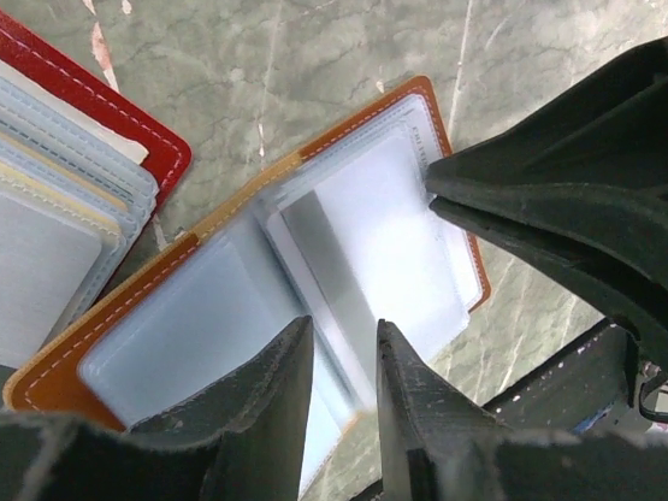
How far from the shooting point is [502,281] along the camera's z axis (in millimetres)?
244

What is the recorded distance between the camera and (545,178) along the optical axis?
5.43 inches

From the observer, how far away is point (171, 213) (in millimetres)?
149

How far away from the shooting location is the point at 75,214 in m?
0.12

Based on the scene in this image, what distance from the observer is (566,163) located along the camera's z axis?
138 mm

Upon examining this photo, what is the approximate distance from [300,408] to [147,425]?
0.164ft

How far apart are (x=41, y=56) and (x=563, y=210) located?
12.3 cm

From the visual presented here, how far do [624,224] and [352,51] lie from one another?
0.339 ft

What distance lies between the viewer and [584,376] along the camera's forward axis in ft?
1.02

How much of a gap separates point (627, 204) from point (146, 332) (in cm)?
11.1

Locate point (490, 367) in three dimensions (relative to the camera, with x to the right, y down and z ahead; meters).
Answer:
(0.079, 0.059, 0.254)

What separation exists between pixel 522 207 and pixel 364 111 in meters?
0.07

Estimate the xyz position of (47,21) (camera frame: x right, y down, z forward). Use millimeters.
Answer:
(-65, -52, 123)

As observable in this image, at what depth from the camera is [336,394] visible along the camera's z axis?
0.19 m

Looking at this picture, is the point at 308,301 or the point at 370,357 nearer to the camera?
the point at 308,301

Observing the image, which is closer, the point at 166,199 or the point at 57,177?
the point at 57,177

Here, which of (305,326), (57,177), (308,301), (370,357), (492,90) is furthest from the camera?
(492,90)

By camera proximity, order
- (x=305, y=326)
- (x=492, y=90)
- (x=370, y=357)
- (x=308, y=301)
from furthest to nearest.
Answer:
(x=492, y=90), (x=370, y=357), (x=308, y=301), (x=305, y=326)

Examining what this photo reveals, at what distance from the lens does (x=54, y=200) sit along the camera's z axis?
0.378ft

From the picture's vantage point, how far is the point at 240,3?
0.480 ft

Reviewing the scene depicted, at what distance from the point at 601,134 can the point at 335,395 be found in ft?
0.39

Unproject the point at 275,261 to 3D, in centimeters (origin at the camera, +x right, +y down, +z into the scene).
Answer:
(-1.8, 0.4, 16.0)

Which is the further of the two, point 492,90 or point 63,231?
point 492,90
